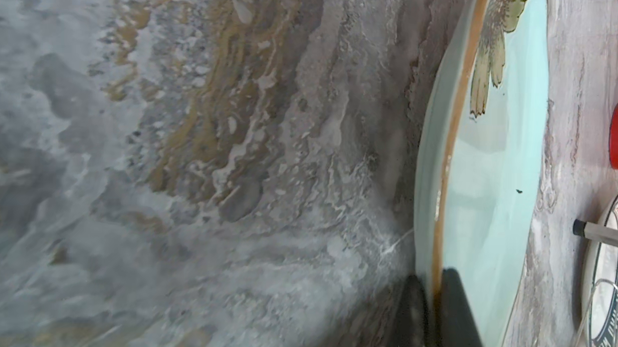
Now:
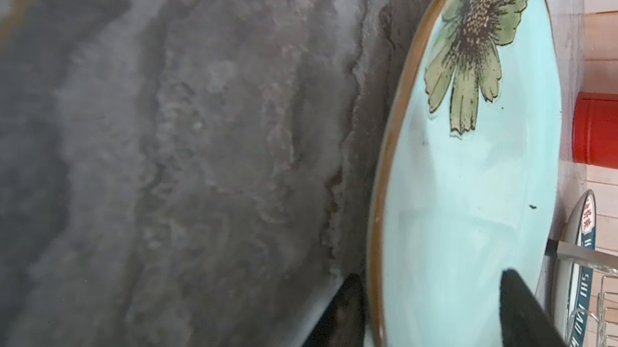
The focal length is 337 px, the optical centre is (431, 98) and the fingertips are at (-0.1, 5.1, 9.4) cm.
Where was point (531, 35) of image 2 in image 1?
[530, 24]
